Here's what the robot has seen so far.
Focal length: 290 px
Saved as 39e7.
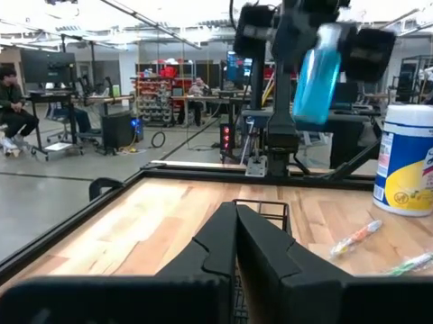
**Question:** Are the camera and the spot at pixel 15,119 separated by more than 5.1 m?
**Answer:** No.

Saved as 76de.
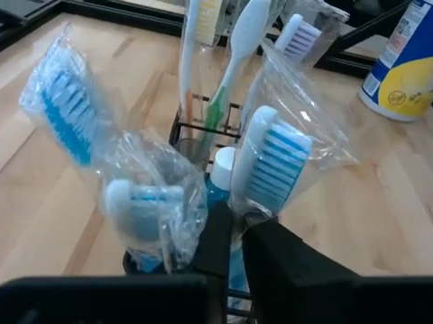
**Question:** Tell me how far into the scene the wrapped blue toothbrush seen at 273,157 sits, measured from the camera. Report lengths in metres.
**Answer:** ~0.1 m.

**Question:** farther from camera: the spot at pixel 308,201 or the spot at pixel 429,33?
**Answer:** The spot at pixel 429,33.

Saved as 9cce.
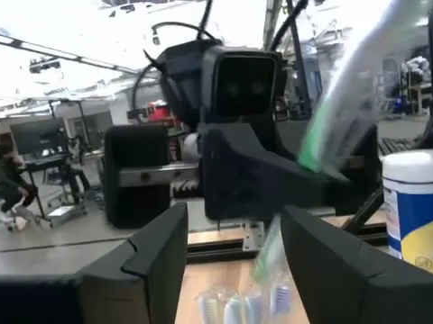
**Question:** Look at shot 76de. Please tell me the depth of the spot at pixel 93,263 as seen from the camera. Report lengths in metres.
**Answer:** ~0.3 m.

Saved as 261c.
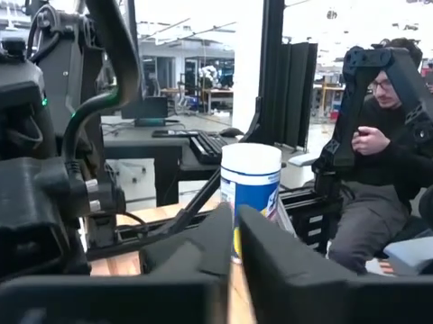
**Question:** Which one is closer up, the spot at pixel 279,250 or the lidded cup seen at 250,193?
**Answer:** The spot at pixel 279,250.

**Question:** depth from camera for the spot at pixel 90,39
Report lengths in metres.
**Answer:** ~0.3 m.

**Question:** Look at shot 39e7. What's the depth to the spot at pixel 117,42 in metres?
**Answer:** ~4.6 m.

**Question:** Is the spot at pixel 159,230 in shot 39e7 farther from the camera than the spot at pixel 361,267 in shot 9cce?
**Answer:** Yes.

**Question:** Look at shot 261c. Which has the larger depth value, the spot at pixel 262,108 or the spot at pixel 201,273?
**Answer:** The spot at pixel 262,108.

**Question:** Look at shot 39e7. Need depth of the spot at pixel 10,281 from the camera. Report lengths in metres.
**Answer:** ~0.3 m.

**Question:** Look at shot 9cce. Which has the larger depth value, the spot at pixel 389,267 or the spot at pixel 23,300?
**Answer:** The spot at pixel 389,267.

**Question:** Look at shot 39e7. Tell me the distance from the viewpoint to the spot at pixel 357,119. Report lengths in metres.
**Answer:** ~0.9 m.

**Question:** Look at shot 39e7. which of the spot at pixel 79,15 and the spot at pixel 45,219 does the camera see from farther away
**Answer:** The spot at pixel 79,15.

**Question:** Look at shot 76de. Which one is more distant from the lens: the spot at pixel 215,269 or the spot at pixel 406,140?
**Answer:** The spot at pixel 406,140.

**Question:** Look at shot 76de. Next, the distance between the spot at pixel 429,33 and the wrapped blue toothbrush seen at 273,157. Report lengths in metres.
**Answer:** ~0.5 m.

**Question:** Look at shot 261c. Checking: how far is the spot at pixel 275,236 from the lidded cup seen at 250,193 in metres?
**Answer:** ~0.5 m.

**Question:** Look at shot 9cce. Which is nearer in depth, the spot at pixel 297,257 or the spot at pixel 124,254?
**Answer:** The spot at pixel 124,254.

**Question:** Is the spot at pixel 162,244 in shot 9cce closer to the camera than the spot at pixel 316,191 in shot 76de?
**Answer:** Yes.

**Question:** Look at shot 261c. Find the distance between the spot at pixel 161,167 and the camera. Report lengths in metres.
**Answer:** ~1.1 m.

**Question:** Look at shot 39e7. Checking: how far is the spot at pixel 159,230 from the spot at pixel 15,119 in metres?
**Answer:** ~3.6 m.

